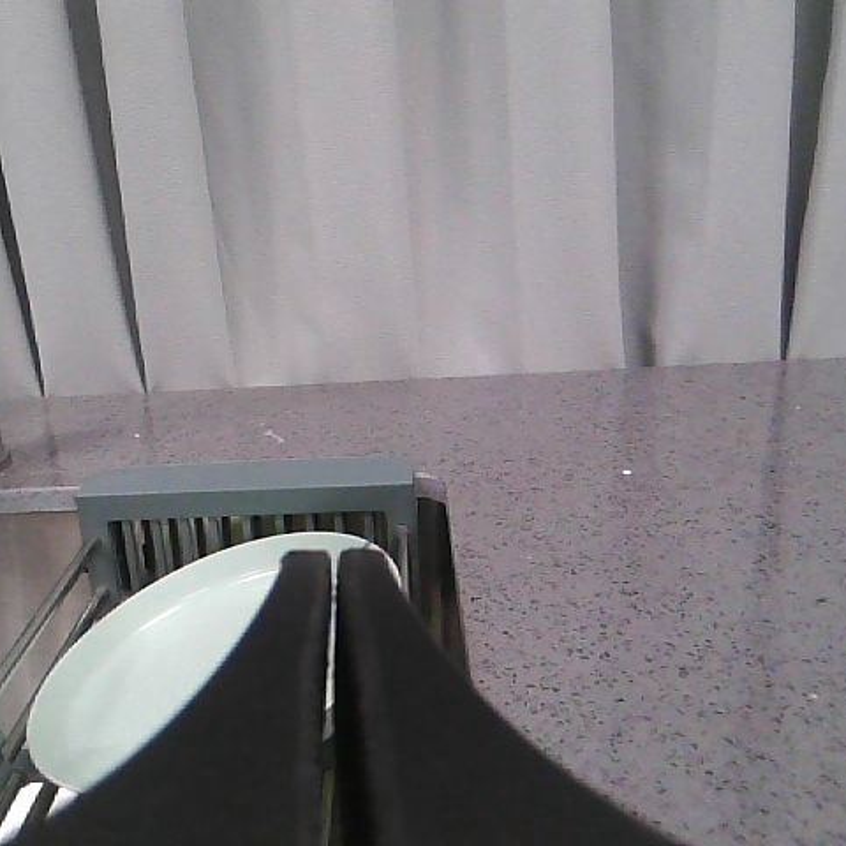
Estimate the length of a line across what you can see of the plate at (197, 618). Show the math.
Physical size ≈ 17.0 cm
Endpoints: (32, 758), (300, 532)
Size in the image = √((300 − 32)² + (758 − 532)²) = 351 px
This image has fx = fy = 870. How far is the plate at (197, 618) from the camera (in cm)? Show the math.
Distance from the camera = focal length × physical size / size in the image = 870 × 17.0 / 351 = 42.1 cm
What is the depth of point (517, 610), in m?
0.38
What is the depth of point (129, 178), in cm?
63.9
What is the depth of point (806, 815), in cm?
26.3
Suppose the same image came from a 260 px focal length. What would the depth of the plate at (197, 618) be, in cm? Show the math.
Distance from the camera = focal length × physical size / size in the image = 260 × 17.0 / 351 = 12.6 cm
